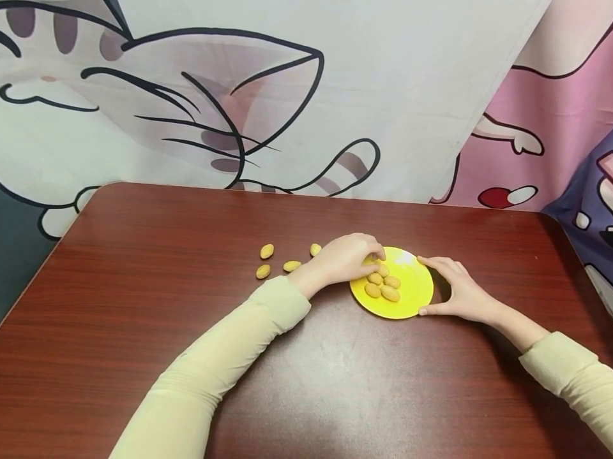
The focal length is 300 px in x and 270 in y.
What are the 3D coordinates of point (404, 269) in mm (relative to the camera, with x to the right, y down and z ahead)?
(176, 79, 521)

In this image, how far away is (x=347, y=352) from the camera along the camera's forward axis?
45.7 cm

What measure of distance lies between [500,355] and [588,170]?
392mm

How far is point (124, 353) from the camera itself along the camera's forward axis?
46.1 cm

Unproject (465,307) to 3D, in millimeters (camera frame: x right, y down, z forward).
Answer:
(249, 135, 446)

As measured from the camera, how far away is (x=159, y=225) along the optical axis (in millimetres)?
611

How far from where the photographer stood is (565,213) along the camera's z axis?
0.60m

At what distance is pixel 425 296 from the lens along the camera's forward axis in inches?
19.65

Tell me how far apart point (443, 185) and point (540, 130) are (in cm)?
18.6

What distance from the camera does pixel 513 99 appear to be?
432 millimetres

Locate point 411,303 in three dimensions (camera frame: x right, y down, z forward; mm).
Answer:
(179, 140, 493)

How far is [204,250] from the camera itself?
22.48 inches

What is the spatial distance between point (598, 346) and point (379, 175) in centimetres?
50.3

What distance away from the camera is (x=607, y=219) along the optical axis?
0.46m

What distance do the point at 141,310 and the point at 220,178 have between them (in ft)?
1.00

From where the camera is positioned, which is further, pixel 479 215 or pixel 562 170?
pixel 479 215

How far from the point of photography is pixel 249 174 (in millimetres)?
617

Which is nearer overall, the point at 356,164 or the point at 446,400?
the point at 446,400

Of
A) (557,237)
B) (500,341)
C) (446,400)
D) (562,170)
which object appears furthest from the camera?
(557,237)

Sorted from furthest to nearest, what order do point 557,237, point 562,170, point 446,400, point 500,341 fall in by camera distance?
point 557,237 > point 562,170 > point 500,341 > point 446,400

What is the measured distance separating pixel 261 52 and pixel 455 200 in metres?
0.49

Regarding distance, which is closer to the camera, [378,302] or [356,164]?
[378,302]

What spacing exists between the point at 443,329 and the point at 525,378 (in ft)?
0.45
